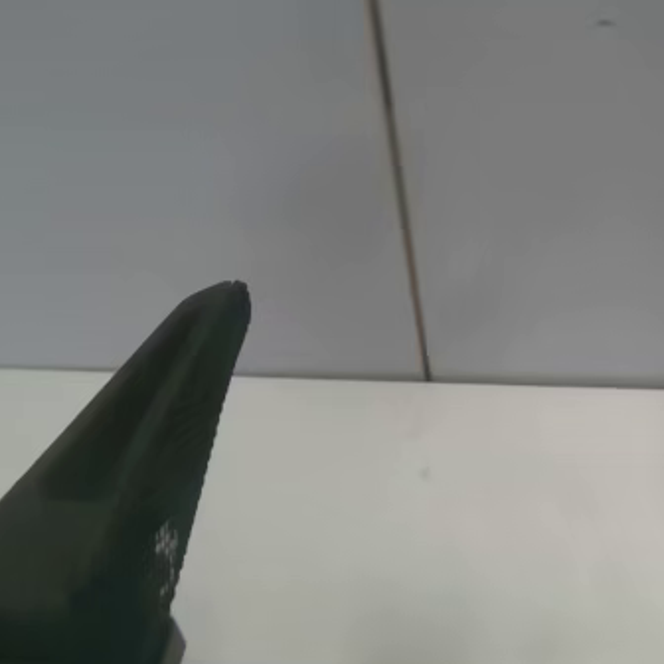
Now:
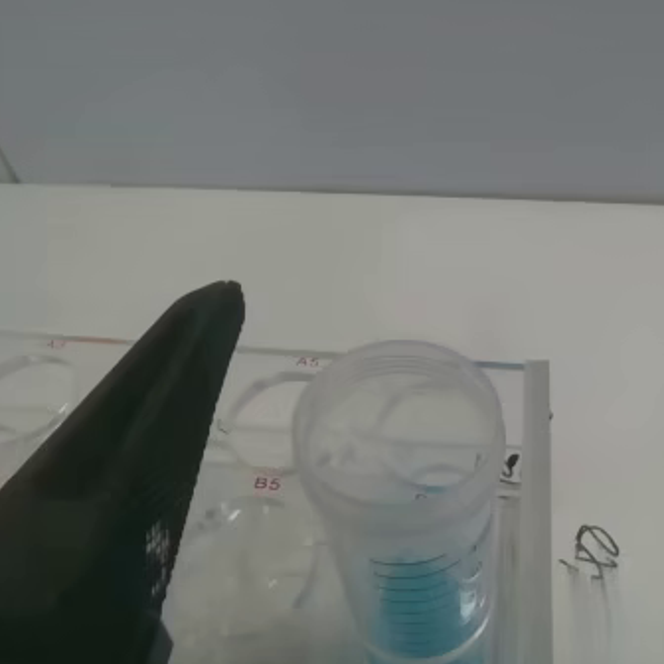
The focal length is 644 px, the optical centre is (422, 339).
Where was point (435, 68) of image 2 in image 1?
[132, 288]
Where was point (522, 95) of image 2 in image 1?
hidden
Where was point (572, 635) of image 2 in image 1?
out of view
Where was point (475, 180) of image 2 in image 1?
hidden
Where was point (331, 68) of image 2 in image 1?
[48, 288]
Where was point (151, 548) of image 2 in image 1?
on the gripper
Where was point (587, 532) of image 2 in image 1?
out of view
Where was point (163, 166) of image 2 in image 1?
out of view
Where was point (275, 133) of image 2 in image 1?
[27, 330]
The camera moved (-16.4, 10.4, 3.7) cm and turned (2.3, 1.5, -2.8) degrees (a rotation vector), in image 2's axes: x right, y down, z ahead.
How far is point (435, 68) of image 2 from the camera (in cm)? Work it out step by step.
Same point in image 1: (132, 288)
Lens distortion: small
Without the rotation = (132, 288) rotated by (-2.3, -1.5, 2.8) degrees = (115, 299)
Disparity in x = 115 - 435 = -320 px
Pixels from centre = 115 - 422 = -307 px
Depth = (focal length * move right - pixels from centre * move ahead) / disparity = (644 * (-16.4) - (-307) * 3.7) / (-320) = (-10561.6 - (-1135.9)) / (-320) = -9425.7 / (-320) = 29.5 cm
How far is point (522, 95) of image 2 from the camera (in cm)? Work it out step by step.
Same point in image 1: hidden, so can't triangulate
Estimated depth ≈ 29.8 cm
